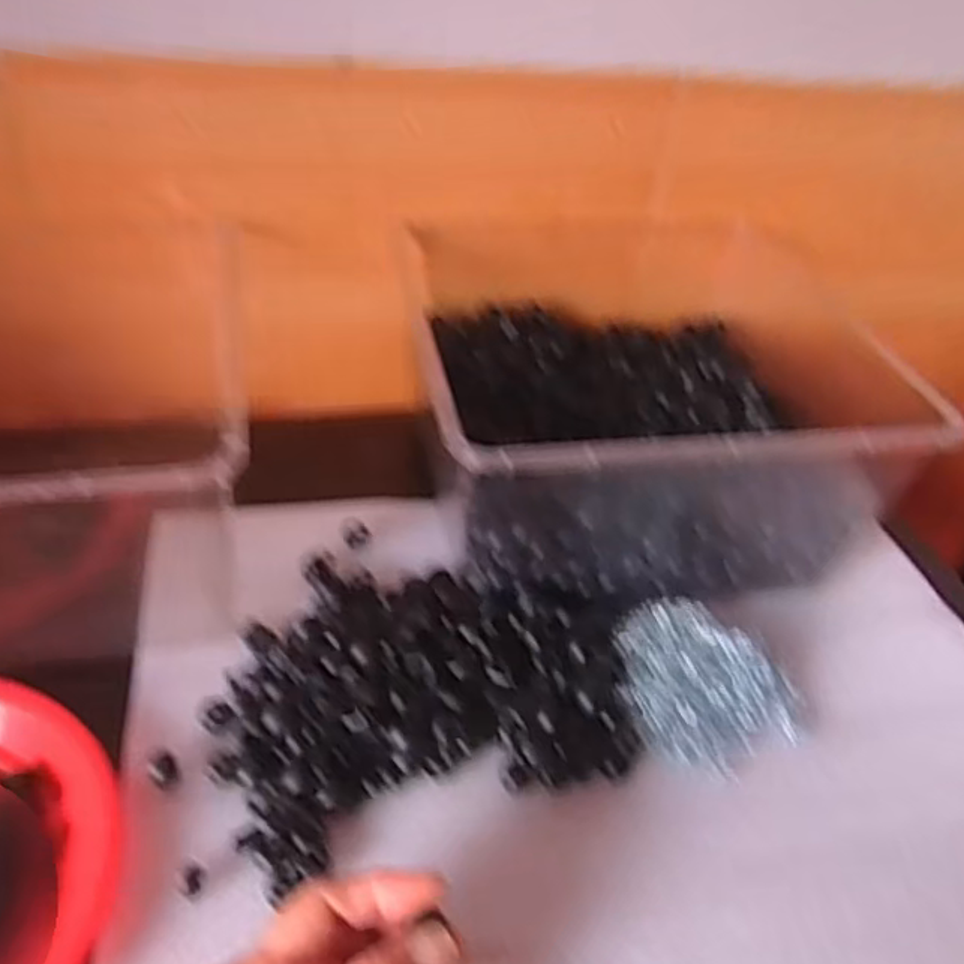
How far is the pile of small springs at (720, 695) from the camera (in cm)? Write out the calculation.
Opposite edges: (623, 693), (797, 693)
Physical span ≈ 10.0 cm
Span in the image = 797 - 623 = 174 px
Focal length ≈ 840 px
Depth = focal length × physical span / span in the image = 840 × 10.0 / 174 = 48.3 cm
